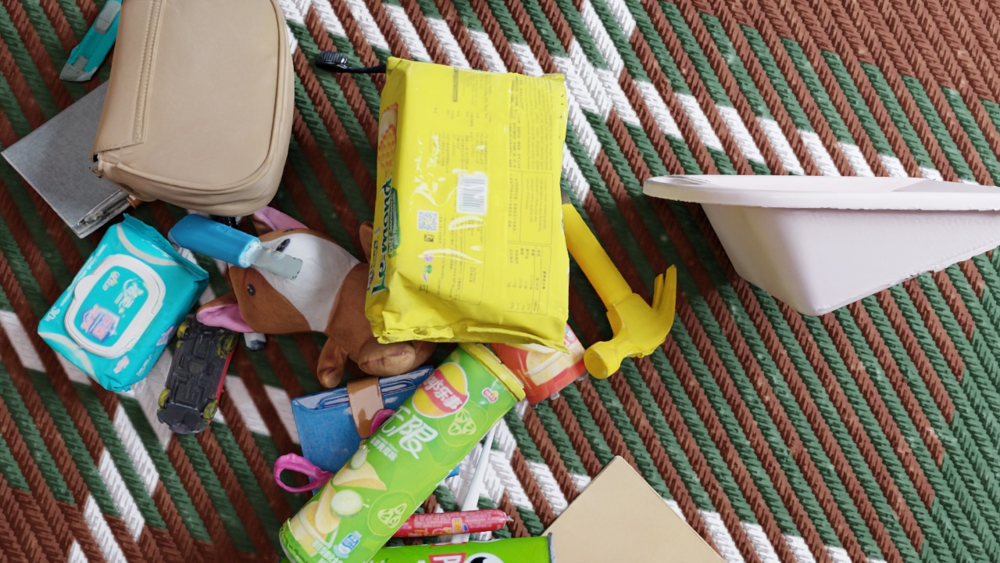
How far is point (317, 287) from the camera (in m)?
0.536
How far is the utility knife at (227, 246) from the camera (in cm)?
57.9
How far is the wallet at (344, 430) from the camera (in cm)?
63.8
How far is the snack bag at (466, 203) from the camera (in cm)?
56.5
